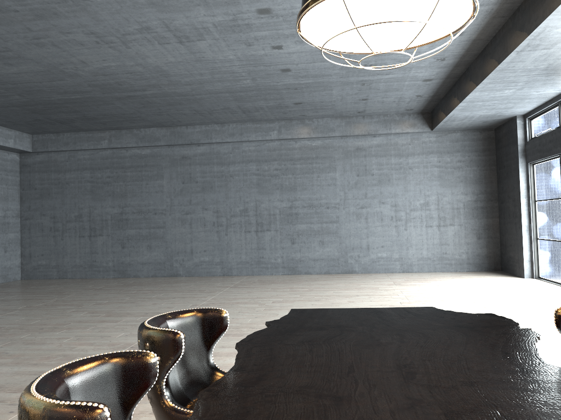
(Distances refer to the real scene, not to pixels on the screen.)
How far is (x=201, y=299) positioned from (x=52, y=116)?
6438 millimetres

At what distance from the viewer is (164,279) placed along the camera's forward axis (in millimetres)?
13401

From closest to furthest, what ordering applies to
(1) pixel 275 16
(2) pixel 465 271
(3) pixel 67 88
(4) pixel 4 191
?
1. (1) pixel 275 16
2. (3) pixel 67 88
3. (2) pixel 465 271
4. (4) pixel 4 191

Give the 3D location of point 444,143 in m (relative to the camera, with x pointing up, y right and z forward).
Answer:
(1.67, 4.44, 13.20)

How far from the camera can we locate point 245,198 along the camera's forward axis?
45.3 feet

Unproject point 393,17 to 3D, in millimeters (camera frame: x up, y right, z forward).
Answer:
(762, 457, 1973)

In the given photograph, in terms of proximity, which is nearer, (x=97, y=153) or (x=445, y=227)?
(x=445, y=227)

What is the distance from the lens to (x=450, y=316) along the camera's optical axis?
2733 mm

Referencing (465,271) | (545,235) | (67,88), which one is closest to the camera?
(67,88)

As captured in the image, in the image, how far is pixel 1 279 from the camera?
45.1 feet

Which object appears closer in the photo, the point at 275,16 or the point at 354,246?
the point at 275,16

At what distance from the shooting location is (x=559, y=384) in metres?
1.59

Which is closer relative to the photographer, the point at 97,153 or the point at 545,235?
the point at 545,235

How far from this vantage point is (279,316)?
7612 millimetres

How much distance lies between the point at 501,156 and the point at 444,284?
4.15 meters

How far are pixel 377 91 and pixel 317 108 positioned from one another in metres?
1.88

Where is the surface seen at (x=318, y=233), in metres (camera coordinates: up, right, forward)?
(-0.80, 1.05, 13.54)

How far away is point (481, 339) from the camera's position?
2.19 m

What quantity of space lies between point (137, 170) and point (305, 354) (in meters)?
13.0

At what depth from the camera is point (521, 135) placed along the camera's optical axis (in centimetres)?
1138

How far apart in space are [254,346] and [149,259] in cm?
1252

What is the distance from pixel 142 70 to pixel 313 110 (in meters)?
4.91

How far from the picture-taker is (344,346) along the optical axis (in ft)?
7.06
